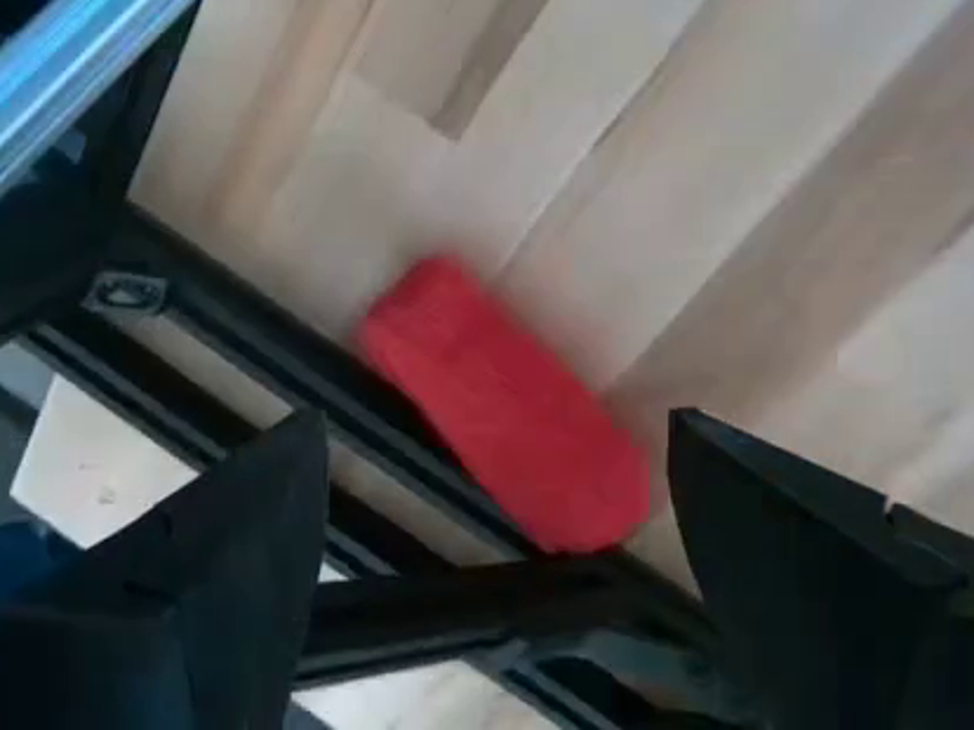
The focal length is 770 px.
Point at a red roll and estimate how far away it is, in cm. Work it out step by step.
Location: (506, 406)
Edge pixels: (388, 286), (631, 536)
Span in pixels = √((631 - 388)² + (536 - 286)²) = 349 px
Actual span ≈ 11.1 cm
Depth = focal length · actual span / span in pixels = 770 · 11.1 / 349 = 24.5 cm
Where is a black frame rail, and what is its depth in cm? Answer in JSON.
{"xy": [285, 363], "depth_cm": 27.1}
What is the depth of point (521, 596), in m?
0.245
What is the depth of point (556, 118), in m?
0.229
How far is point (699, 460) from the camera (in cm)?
9.3
